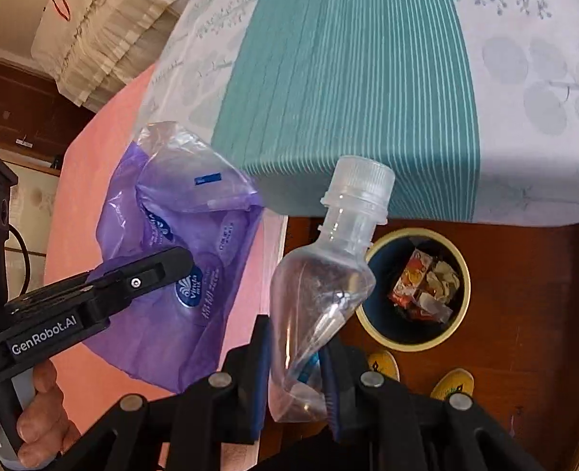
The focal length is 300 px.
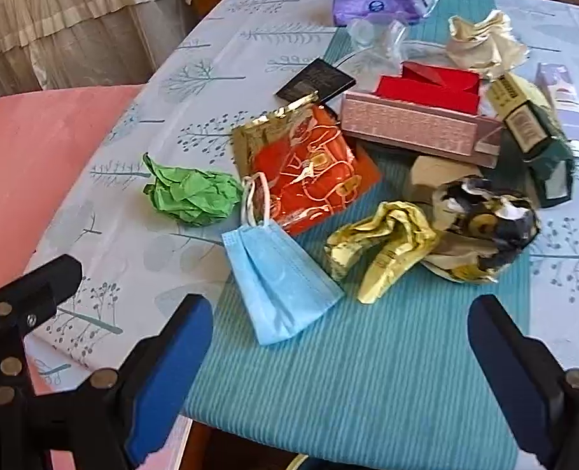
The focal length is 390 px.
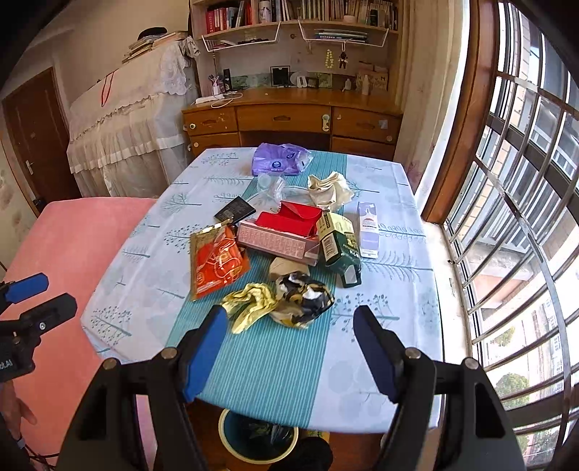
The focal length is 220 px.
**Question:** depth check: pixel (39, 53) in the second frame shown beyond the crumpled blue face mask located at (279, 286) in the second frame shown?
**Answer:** Yes.

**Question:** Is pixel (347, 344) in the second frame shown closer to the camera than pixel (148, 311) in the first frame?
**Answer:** No.

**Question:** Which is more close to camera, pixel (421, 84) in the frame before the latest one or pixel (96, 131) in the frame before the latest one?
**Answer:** Pixel (421, 84) in the frame before the latest one.

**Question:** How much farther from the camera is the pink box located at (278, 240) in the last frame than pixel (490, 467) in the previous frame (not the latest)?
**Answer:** 14.6 cm.

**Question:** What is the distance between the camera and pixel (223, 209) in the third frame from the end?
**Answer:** 14.5 cm.

